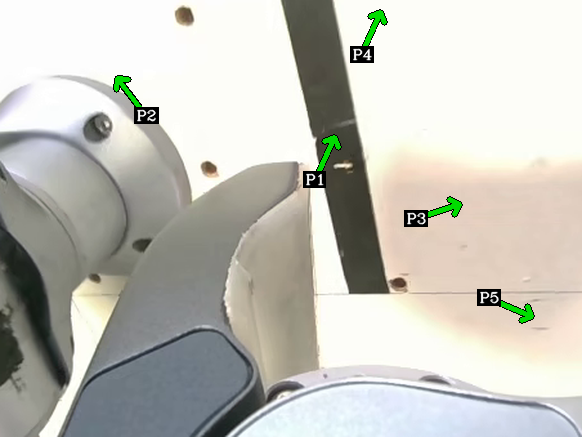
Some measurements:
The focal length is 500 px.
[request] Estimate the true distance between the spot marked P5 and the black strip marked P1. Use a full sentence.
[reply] The vector from the spot marked P5 to the black strip marked P1 has a length of 12.2 cm.
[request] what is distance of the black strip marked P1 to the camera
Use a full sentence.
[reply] Relative to the camera, the black strip marked P1 sits at a depth of 20.8 cm.
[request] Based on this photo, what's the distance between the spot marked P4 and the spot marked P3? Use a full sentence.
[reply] distance from the spot marked P4 to the spot marked P3 is roughly 8.4 cm
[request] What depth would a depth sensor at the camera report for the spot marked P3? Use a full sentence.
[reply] The camera is separated from the spot marked P3 by 20.8 cm.
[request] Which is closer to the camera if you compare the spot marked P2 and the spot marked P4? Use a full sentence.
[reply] In this photo, of the spot marked P2 and the spot marked P4, the one closer to the camera is the spot marked P4.
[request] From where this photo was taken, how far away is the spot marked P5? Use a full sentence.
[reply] The spot marked P5 sits 22.7 cm from the camera.
